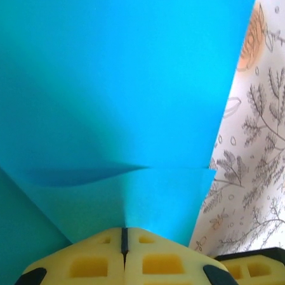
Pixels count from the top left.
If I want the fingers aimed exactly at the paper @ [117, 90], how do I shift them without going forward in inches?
left by 0in and up by 2in
